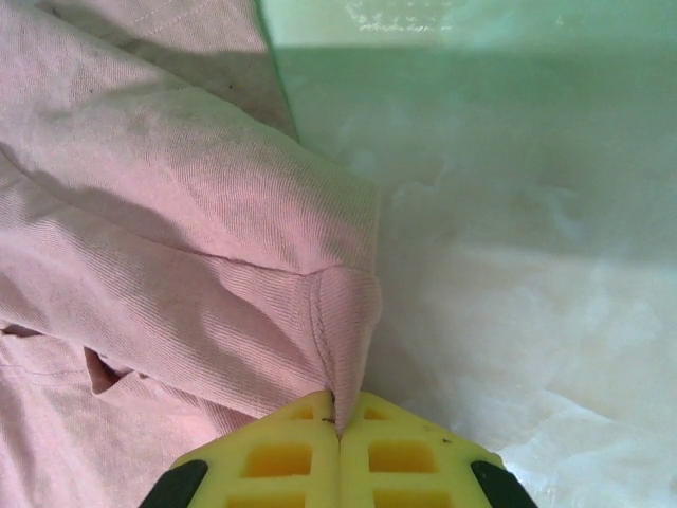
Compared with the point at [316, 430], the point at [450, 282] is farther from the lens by 6.6 cm.
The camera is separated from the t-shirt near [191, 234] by 14.6 cm.
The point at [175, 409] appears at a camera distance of 16.3 cm.
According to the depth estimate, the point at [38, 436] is 19.3 cm from the camera.
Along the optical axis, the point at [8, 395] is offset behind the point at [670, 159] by 7.5 cm.
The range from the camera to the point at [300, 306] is 12.3 cm.
